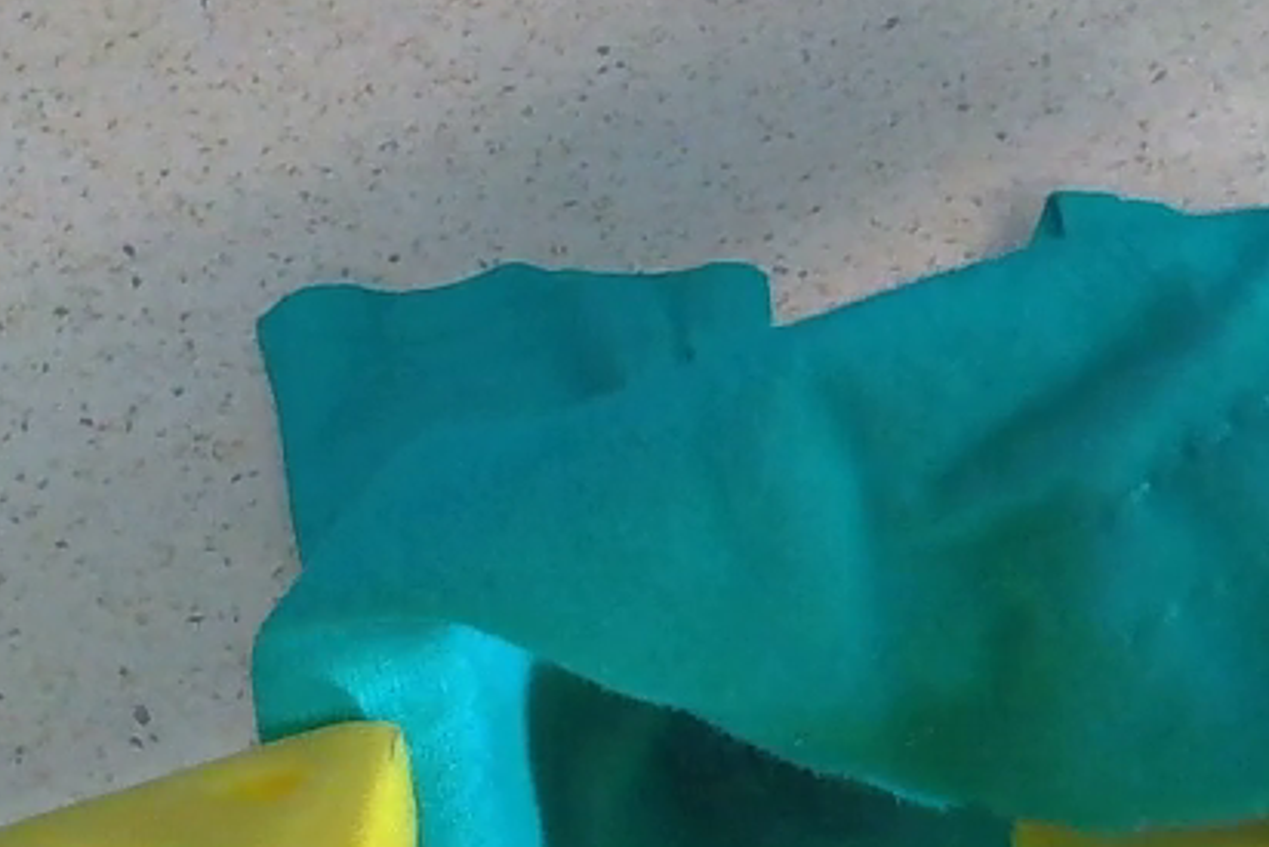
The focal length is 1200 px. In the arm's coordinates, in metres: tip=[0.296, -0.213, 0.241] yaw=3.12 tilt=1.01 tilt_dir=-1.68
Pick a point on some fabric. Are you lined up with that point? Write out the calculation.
Fabric: at (1150, 518)
Where the gripper would land if it went straight down: (712, 789)
Offset right in the image ~ 0.021 m
Offset up in the image ~ 0.009 m
Image right, in the arm's axes = (cos(yaw), sin(yaw)) = (cos(3.12), sin(3.12)) = (-1.000, 0.022)
Image up, in the arm's axes = (-sin(yaw), cos(yaw)) = (-0.022, -1.000)
Move = offset right * image right + offset up * image up = 0.021 * (-1.000, 0.022) + 0.009 * (-0.022, -1.000) = (-0.021, -0.009) m
Goal = tip + move = (0.296, -0.213) + (-0.021, -0.009) = (0.275, -0.222) m
Distance to move = sqrt((-0.021)**2 + (-0.009)**2) = 0.023 m
Lined up (within 0.02 m)? 0.023 >= 0.02, so no
